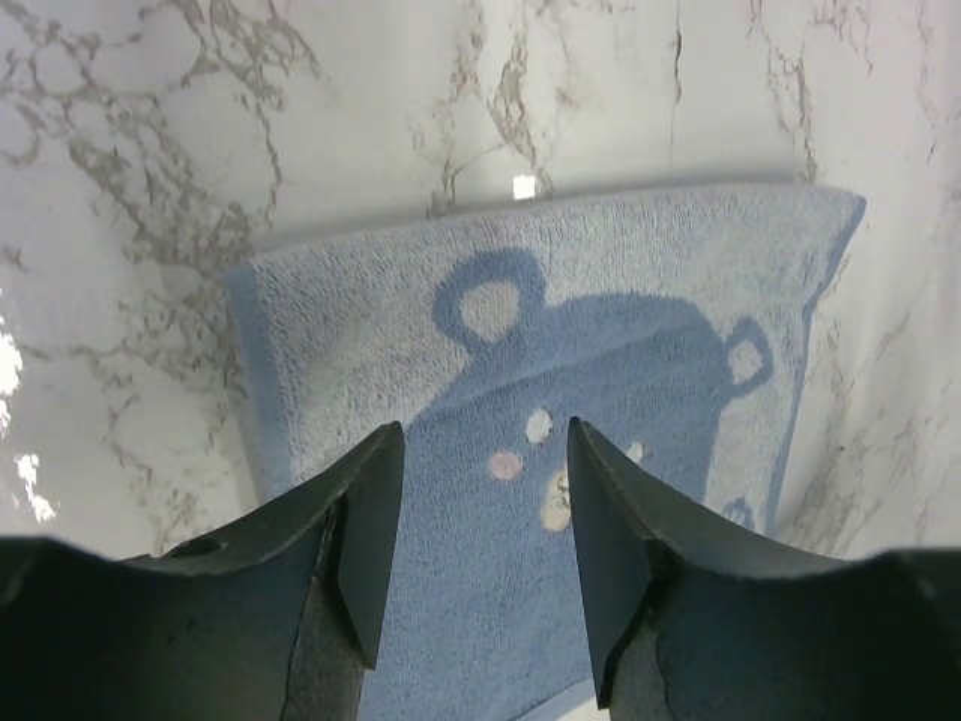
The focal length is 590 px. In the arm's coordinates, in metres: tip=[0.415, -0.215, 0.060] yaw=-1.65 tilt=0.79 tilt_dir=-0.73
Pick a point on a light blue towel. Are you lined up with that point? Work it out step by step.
Light blue towel: pixel (646, 314)
Where the gripper would land, going straight down: (411, 389)
Gap right in the picture ≈ 0.097 m
Gap up in the picture ≈ 0.014 m
Picture right, in the arm's axes = (cos(yaw), sin(yaw)) = (cos(-1.65), sin(-1.65)) = (-0.079, -0.997)
Picture up, in the arm's axes = (-sin(yaw), cos(yaw)) = (0.997, -0.079)
Move = gap right * picture right + gap up * picture up = 0.097 * (-0.079, -0.997) + 0.014 * (0.997, -0.079) = (0.006, -0.098) m
Goal = tip + move = (0.415, -0.215) + (0.006, -0.098) = (0.421, -0.313) m
Length of the move = sqrt(0.006^2 + (-0.098)^2) = 0.098 m
Lined up (within 0.02 m)? 0.098 >= 0.02, so no
